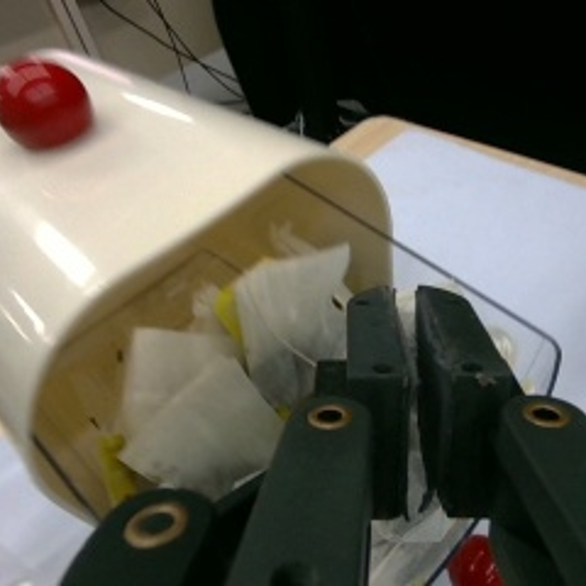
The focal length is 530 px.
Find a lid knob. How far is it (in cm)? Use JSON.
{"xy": [40, 103], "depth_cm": 14.8}
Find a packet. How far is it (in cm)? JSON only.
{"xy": [301, 299], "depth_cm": 15.3}
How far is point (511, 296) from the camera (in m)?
0.387
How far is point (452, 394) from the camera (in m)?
0.080
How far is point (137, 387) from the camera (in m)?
0.145
